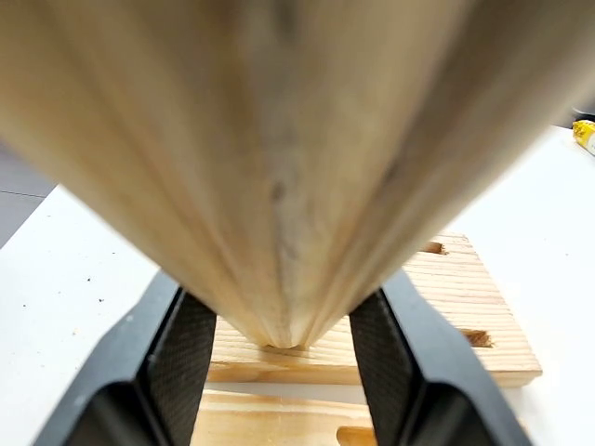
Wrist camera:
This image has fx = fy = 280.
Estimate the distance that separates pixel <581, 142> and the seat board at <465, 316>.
51.0 cm
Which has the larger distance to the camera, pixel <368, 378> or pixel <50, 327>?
Pixel <50, 327>
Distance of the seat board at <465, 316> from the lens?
15.9 cm
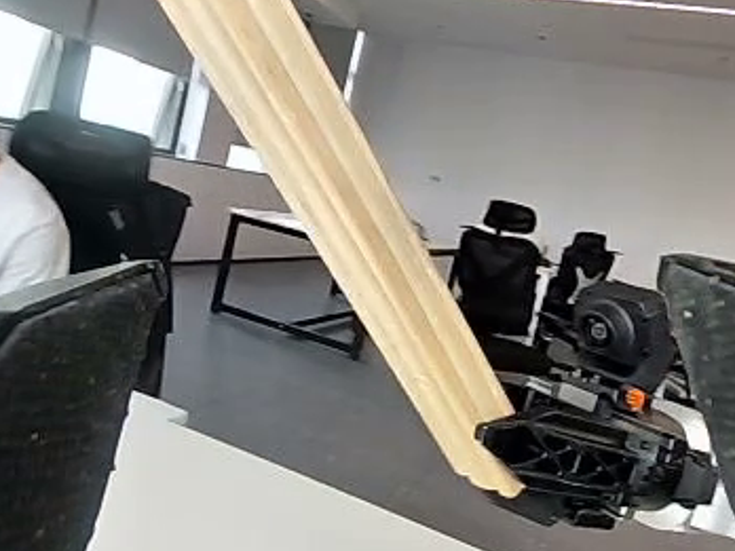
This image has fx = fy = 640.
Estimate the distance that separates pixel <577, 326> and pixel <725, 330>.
31.0 cm
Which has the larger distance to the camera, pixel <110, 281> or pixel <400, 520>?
Pixel <400, 520>
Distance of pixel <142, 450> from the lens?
74.1 cm
